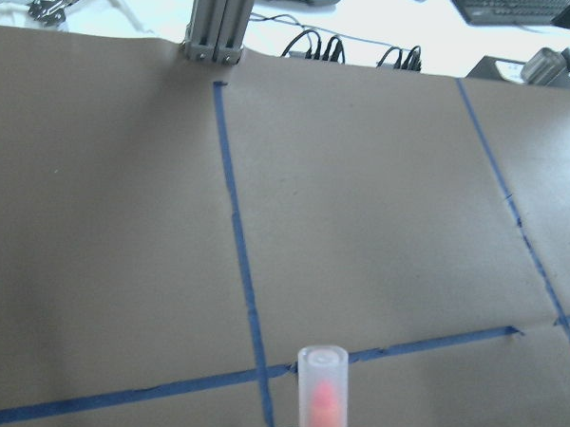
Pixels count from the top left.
Prompt: Depth to the surface at (533,415), please. Tell me briefly.
Response: 18.1 in.

Prompt: Depth to the surface at (213,279), please. Tell me briefly.
Response: 16.7 in.

Prompt: Depth to the surface at (236,160), please. Tell me briefly.
Response: 19.7 in.

Prompt: Depth to the surface at (326,203), please. Tell me briefly.
Response: 20.1 in.

Prompt: Depth to the surface at (395,380), please. Tell me briefly.
Response: 16.9 in.

Prompt: Depth to the surface at (201,191), please. Tell me briefly.
Response: 18.4 in.

Prompt: How far apart, point to point, are the surface at (213,279) and the surface at (201,191)? Tell me briefly.
Response: They're about 3.9 in apart.

